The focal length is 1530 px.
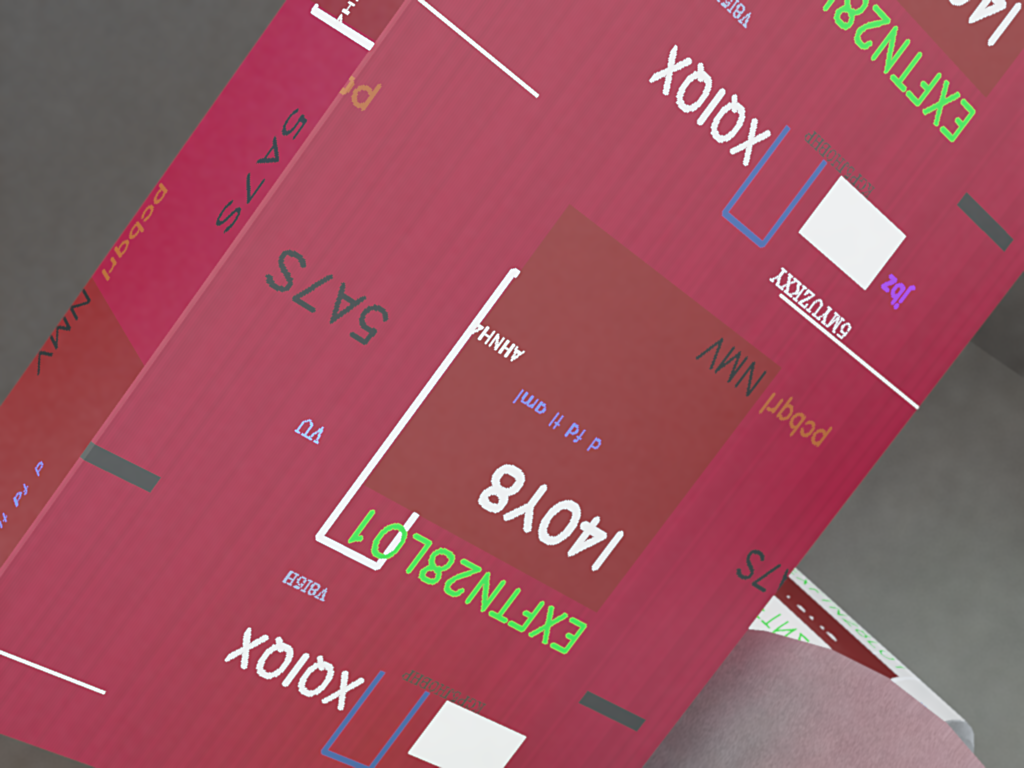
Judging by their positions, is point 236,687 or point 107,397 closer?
point 107,397

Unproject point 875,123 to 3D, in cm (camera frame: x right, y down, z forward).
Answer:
(9.0, -6.5, 38.0)

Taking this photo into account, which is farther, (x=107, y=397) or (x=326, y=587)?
(x=326, y=587)

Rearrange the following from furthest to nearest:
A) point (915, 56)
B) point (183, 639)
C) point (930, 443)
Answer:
point (930, 443) → point (915, 56) → point (183, 639)

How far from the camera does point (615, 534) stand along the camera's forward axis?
0.398m

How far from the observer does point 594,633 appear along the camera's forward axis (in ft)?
1.341

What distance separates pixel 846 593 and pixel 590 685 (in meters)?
0.274

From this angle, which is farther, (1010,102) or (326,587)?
(1010,102)

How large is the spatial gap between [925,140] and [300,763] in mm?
223

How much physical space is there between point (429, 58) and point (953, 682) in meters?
0.407

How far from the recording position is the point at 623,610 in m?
0.410

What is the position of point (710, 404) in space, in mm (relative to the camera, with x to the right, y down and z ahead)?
(51, 5, 394)

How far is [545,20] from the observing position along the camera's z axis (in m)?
0.329

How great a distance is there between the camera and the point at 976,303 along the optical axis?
420mm

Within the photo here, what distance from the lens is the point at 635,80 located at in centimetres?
34.5

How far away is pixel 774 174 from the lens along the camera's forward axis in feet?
1.223

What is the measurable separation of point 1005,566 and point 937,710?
5.09 inches

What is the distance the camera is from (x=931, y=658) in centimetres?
63.2

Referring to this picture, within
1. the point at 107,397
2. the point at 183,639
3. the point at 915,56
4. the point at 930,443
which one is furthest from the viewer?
the point at 930,443

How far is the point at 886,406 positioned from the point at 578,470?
0.096m

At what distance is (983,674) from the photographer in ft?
2.044

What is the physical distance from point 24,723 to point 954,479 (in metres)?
0.464

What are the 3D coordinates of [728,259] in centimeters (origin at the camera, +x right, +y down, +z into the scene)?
(5.3, -3.1, 37.7)
